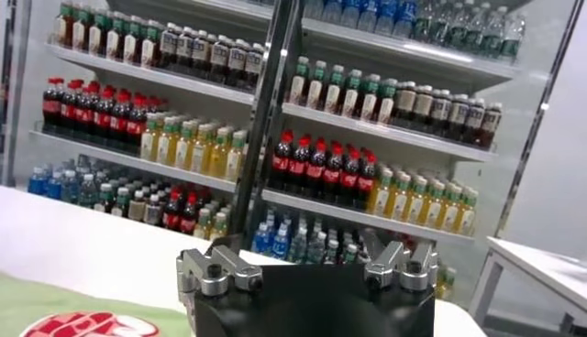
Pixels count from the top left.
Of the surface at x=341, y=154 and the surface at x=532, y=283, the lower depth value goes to the surface at x=532, y=283.
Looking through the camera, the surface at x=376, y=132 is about 120cm away.
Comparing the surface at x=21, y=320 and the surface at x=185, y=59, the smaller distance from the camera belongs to the surface at x=21, y=320.
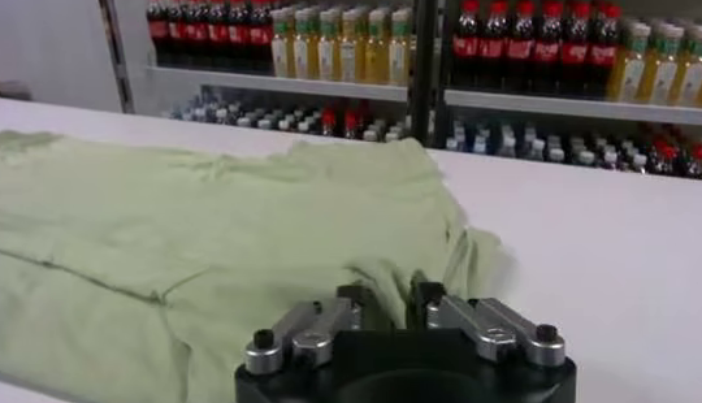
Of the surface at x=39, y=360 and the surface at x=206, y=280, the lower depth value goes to the surface at x=39, y=360.
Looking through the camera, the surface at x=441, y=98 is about 120cm away.
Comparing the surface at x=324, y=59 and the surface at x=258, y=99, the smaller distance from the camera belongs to the surface at x=324, y=59.
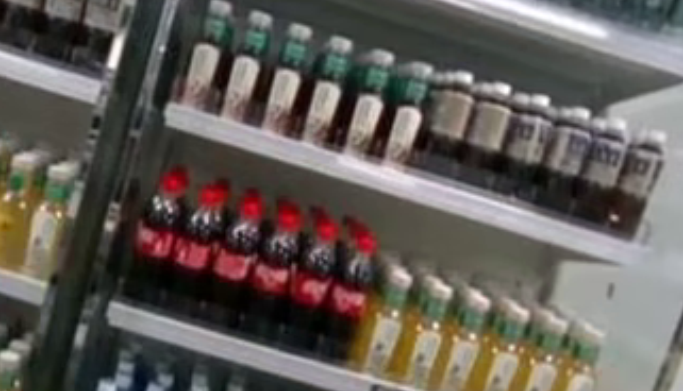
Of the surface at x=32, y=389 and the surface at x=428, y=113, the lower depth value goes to the surface at x=32, y=389.
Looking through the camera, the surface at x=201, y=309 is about 122cm away.
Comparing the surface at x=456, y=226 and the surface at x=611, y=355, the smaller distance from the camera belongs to the surface at x=611, y=355.
